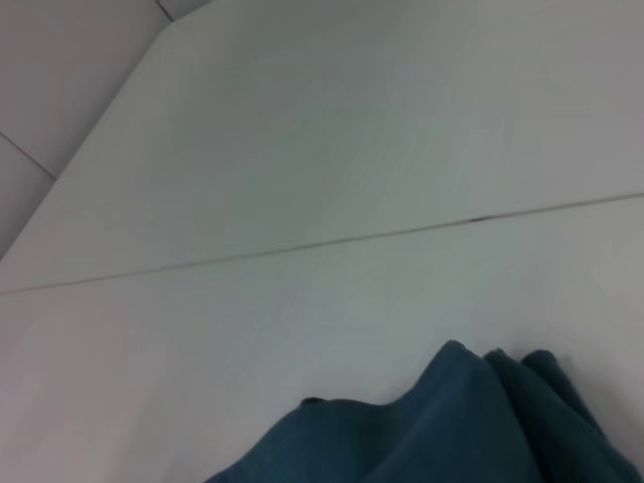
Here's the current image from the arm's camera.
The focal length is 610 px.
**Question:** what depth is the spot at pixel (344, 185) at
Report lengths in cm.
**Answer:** Roughly 49.5 cm from the viewpoint.

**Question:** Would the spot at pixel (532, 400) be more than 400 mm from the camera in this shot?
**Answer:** no

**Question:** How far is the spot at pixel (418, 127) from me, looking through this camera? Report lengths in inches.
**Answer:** Depth: 19.3 in.

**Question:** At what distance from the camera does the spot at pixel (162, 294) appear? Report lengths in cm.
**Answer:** Its depth is about 54.7 cm.

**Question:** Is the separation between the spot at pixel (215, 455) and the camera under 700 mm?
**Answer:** yes

